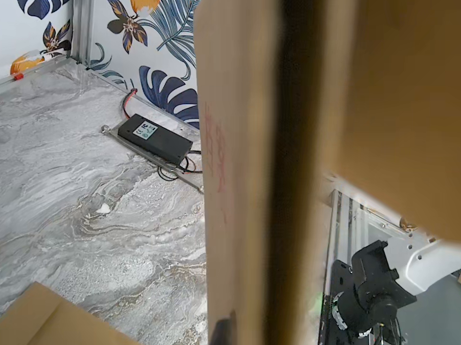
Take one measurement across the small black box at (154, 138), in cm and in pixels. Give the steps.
Real size ≈ 14.0 cm
Opposite edges: (123, 123), (186, 154)
Apparent size = √((186 − 123)² + (154 − 123)²) = 70 px
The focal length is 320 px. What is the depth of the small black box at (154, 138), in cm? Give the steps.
Distance from the camera = focal length × real size / apparent size = 320 × 14.0 / 70 = 64.0 cm
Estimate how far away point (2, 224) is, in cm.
45.2
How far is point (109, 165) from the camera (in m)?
0.599
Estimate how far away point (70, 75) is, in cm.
74.4
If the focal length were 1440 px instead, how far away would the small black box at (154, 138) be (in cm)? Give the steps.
Distance from the camera = focal length × real size / apparent size = 1440 × 14.0 / 70 = 288.0 cm
